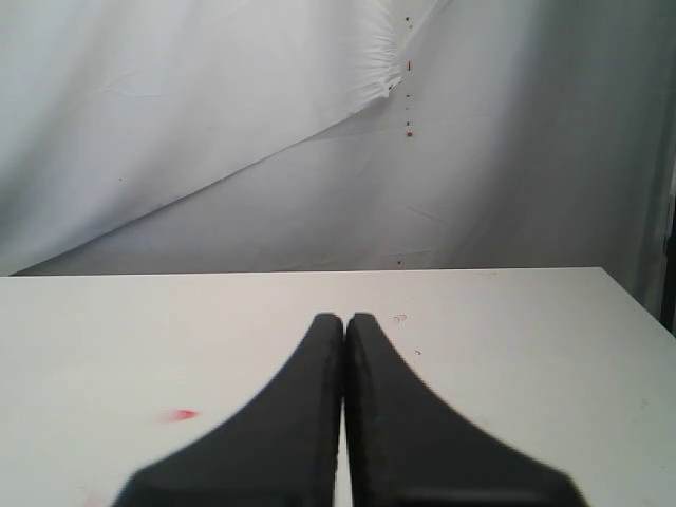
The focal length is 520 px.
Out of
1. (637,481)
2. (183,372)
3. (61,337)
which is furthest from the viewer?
(61,337)

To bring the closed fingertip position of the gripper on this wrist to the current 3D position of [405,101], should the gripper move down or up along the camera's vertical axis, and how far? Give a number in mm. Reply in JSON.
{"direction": "up", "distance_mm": 246}

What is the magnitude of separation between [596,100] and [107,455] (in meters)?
0.839

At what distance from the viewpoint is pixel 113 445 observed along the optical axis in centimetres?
41.9

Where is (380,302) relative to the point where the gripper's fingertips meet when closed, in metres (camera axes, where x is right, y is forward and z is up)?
(0.051, 0.505, -0.051)

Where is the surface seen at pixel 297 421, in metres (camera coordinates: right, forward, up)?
(-0.005, 0.071, -0.026)

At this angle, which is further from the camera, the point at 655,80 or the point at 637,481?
the point at 655,80

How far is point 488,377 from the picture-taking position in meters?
0.484

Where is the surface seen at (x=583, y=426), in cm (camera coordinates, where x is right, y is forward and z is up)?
(19.8, 42.3, -15.6)

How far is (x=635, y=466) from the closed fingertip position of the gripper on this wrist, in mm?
366

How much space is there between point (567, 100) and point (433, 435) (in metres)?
0.896

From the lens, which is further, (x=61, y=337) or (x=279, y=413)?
(x=61, y=337)

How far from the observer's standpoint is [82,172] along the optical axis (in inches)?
35.35

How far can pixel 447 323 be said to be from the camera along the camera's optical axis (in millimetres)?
573

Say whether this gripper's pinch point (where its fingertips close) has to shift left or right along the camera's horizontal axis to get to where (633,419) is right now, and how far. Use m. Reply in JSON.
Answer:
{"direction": "right", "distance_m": 0.239}

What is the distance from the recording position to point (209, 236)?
94.6 cm

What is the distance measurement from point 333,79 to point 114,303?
1.526 ft

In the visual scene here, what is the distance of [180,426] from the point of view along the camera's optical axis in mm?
439

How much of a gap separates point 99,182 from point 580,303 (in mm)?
770

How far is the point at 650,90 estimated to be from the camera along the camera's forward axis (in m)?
0.845

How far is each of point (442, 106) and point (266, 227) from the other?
368 millimetres

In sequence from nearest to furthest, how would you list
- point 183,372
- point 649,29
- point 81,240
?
point 183,372, point 649,29, point 81,240

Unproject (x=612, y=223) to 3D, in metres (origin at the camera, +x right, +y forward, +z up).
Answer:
(0.489, 0.933, 0.015)

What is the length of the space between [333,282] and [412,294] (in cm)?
10.5

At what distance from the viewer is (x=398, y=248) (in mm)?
954

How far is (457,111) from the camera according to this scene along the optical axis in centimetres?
85.6
